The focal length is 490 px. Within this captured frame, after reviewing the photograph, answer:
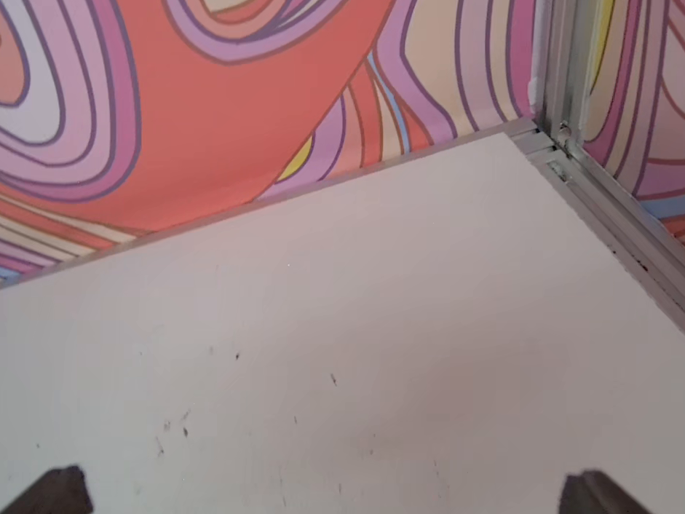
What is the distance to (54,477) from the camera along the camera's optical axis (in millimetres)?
93

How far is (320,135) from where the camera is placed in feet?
1.499

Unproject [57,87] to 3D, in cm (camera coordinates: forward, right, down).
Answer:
(38.3, -23.1, -12.9)

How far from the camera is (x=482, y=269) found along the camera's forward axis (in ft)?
1.185

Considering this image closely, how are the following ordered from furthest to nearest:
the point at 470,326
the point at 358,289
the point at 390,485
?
the point at 358,289 → the point at 470,326 → the point at 390,485

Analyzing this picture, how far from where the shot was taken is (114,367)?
362mm

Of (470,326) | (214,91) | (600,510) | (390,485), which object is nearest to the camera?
(600,510)

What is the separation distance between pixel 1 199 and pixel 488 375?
1.415ft

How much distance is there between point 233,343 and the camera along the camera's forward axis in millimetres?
357

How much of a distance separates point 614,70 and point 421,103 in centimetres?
16.0

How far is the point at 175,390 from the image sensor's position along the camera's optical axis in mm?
340

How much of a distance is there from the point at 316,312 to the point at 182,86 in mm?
210

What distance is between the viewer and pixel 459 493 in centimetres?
26.4

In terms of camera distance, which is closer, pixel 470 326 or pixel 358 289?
pixel 470 326

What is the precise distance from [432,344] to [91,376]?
9.69 inches

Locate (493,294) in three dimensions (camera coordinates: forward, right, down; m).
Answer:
(0.346, 0.104, 0.023)

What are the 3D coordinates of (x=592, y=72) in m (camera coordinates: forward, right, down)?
(0.421, 0.217, -0.151)

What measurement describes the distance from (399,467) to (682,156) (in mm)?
281

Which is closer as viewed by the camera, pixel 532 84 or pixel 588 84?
pixel 588 84

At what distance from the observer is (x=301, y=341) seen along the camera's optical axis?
347 millimetres

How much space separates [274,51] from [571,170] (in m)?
0.276

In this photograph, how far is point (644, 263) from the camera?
0.352m
